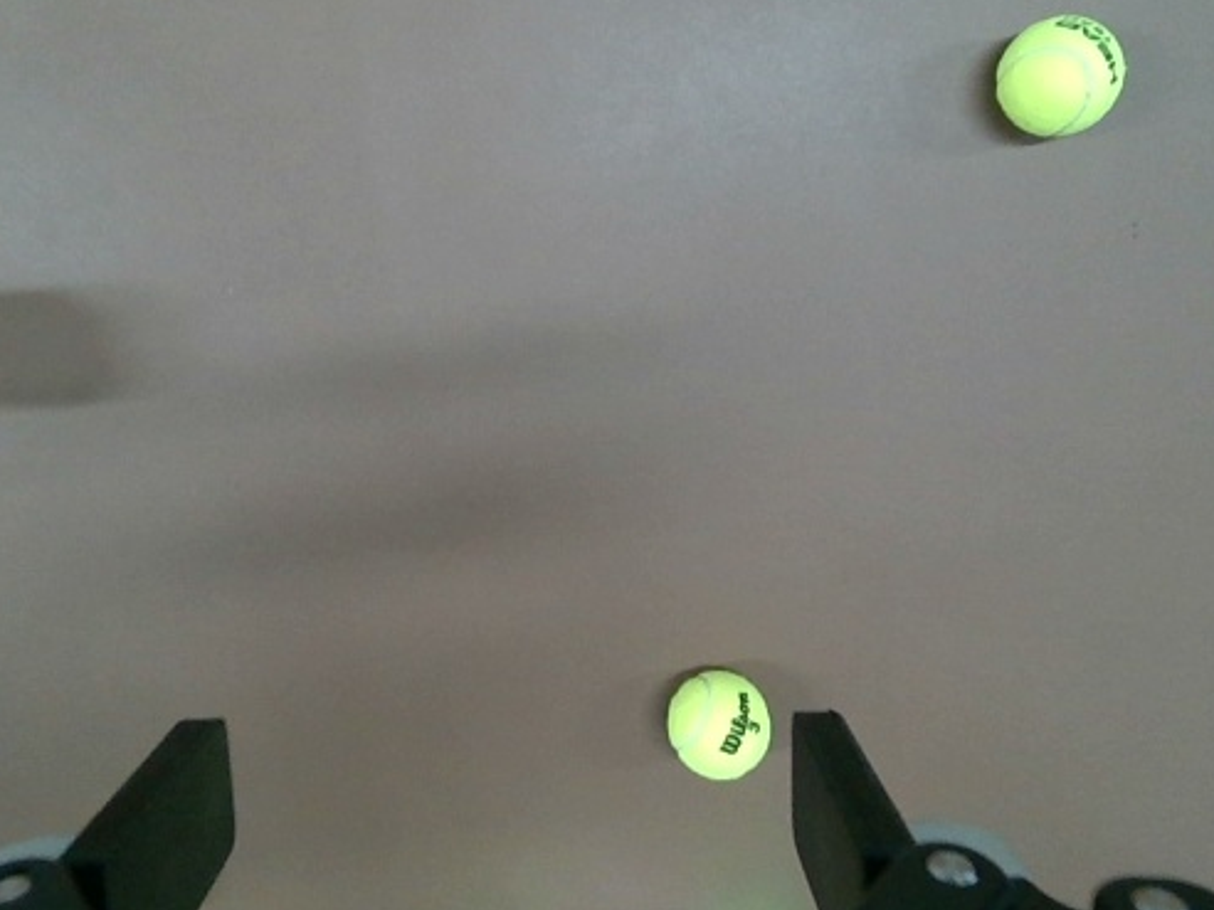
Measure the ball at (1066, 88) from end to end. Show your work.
Real size ≈ 6.3 cm
Edges: (1034, 24), (1085, 126)
Apparent size = √((1085 − 1034)² + (126 − 24)²) = 114 px
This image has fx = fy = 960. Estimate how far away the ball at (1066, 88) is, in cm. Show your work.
Depth = focal length × real size / apparent size = 960 × 6.3 / 114 = 53.1 cm
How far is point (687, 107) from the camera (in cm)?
58.7
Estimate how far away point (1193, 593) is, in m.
0.64
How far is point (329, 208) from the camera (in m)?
0.61
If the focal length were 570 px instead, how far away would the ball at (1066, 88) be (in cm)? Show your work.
Depth = focal length × real size / apparent size = 570 × 6.3 / 114 = 31.5 cm
